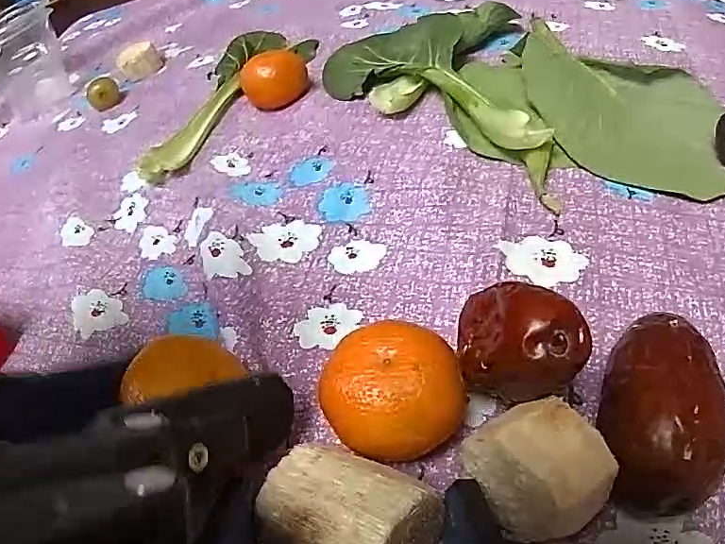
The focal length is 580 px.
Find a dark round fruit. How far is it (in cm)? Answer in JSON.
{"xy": [524, 341], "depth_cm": 11.8}
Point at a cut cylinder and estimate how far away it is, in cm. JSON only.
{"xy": [351, 519], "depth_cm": 10.4}
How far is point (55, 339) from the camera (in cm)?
19.6
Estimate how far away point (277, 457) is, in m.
0.141
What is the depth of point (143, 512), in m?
0.070
